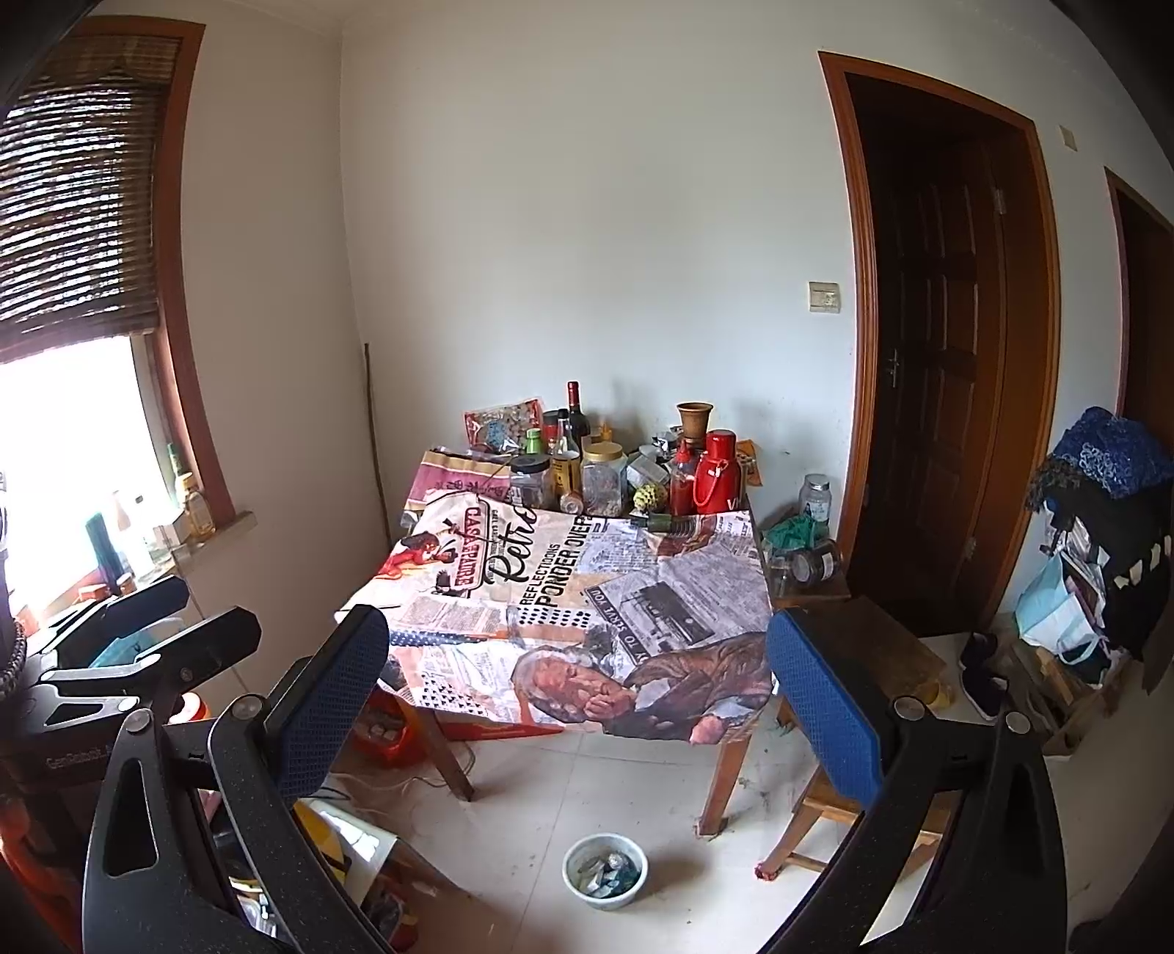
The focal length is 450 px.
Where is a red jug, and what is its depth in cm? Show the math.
Position in the image: (719, 475)
Opposite edges: (717, 429), (717, 512)
Apparent size = 512 - 429 = 83 px
Physical size ≈ 16.9 cm
Depth = focal length × physical size / apparent size = 450 × 16.9 / 83 = 91.6 cm
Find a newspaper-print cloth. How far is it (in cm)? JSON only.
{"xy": [532, 617], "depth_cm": 70.3}
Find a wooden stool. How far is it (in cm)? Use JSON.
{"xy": [821, 800], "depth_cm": 54.1}
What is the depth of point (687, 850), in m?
0.817
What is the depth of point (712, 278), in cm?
102.8
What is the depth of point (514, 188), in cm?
102.9
